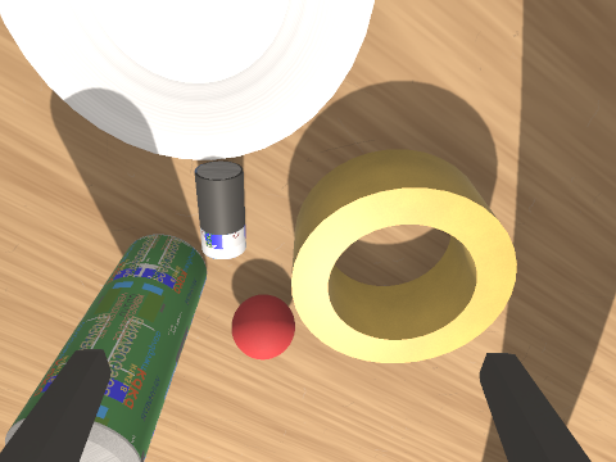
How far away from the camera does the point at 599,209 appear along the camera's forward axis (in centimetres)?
25.5

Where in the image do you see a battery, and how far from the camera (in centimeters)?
(221, 208), 22.9 centimeters

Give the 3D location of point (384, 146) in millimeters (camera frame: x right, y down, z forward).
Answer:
(41, -46, 237)

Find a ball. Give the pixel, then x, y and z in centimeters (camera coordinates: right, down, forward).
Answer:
[263,326], at (-2.7, 5.7, 25.9)

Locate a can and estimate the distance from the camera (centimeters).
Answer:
(134, 343), 19.2 centimeters

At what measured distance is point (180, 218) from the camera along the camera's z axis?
262 millimetres

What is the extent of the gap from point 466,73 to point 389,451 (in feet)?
1.045

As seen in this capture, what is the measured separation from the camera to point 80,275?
11.25 inches

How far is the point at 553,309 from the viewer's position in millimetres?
295

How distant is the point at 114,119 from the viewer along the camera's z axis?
0.711 feet

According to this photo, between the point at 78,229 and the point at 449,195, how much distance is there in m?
0.219

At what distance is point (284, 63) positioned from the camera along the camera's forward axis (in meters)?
0.206

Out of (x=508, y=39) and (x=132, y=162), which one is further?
(x=132, y=162)

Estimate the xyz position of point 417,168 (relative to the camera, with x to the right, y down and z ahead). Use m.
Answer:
(0.054, -0.031, 0.215)

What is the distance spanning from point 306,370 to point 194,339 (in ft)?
0.287

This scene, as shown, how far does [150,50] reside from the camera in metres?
0.208

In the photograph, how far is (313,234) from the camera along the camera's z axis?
210mm

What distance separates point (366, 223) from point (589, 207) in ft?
0.470

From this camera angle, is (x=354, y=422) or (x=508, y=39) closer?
(x=508, y=39)
